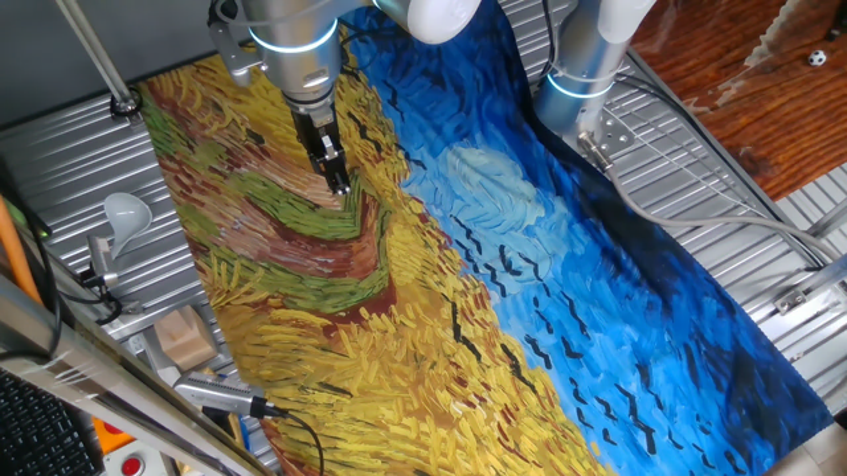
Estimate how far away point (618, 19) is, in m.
0.913
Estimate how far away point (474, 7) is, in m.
0.654
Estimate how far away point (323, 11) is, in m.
0.657
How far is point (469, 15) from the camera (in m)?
0.657
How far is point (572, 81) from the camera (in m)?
1.054
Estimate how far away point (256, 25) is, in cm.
65.9
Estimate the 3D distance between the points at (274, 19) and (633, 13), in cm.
56.0
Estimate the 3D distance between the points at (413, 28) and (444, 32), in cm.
3.4
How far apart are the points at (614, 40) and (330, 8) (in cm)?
50.5
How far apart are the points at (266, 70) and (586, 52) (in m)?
0.533
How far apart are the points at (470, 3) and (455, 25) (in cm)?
2.7
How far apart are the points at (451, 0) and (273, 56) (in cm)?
21.9
